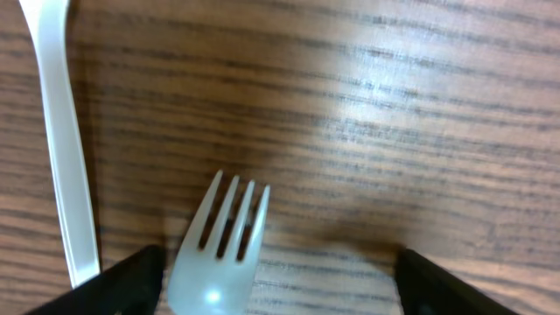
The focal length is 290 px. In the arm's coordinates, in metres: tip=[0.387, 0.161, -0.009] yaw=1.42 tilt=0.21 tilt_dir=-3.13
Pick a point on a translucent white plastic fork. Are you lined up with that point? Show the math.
Translucent white plastic fork: at (214, 255)
Going straight down, the gripper lands at: (278, 253)
Gap right in the picture ≈ -0.021 m
Gap up in the picture ≈ 0.002 m
Picture right, in the arm's axes = (cos(yaw), sin(yaw)) = (cos(1.42), sin(1.42)) = (0.150, 0.989)
Picture up, in the arm's axes = (-sin(yaw), cos(yaw)) = (-0.989, 0.150)
Move = gap right · picture right + gap up · picture up = -0.021 · (0.150, 0.989) + 0.002 · (-0.989, 0.150) = (-0.005, -0.020) m
New position = tip + move = (0.387, 0.161) + (-0.005, -0.020) = (0.382, 0.141) m
Length of the move = √((-0.005)² + (-0.020)²) = 0.021 m
Lined up (within 0.02 m)? 0.021 ≥ 0.02, so no
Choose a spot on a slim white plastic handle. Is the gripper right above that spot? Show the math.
Slim white plastic handle: at (66, 158)
Going straight down, the gripper lands at: (278, 253)
Gap right in the picture ≈ -0.069 m
Gap up in the picture ≈ 0.033 m
Picture right, in the arm's axes = (cos(yaw), sin(yaw)) = (cos(1.42), sin(1.42)) = (0.150, 0.989)
Picture up, in the arm's axes = (-sin(yaw), cos(yaw)) = (-0.989, 0.150)
Move = gap right · picture right + gap up · picture up = -0.069 · (0.150, 0.989) + 0.033 · (-0.989, 0.150) = (-0.043, -0.063) m
New position = tip + move = (0.387, 0.161) + (-0.043, -0.063) = (0.344, 0.098) m
Length of the move = √((-0.043)² + (-0.063)²) = 0.076 m
Lined up (within 0.02 m)? 0.076 ≥ 0.02, so no
